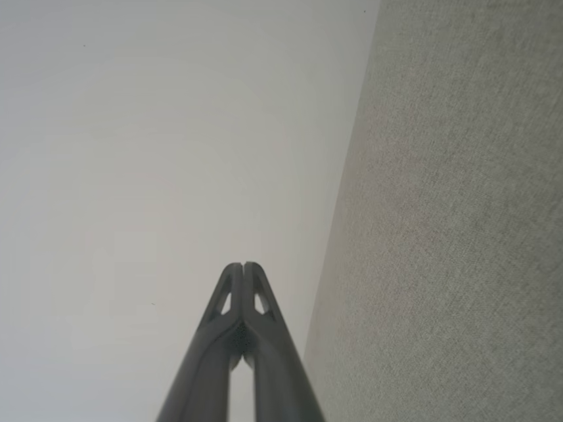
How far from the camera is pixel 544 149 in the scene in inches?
5.97

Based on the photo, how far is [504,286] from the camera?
0.565 ft

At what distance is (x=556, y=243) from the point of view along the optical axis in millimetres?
147

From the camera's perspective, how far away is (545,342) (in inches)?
5.96

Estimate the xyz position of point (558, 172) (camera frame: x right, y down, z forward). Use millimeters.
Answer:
(114, -16, 146)

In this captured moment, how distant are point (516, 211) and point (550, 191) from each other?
1.9 cm

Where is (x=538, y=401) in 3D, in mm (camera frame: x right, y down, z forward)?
(114, 85, 153)

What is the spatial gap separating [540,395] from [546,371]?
1.2 centimetres

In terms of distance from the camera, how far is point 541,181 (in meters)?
0.153

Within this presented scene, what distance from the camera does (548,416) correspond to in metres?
0.148

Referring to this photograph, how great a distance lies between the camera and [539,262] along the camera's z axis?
155mm

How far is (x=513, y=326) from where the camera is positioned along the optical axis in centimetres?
16.7

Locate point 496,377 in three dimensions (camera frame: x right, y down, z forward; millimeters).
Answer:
(110, 85, 176)

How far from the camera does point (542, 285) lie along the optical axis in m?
0.153
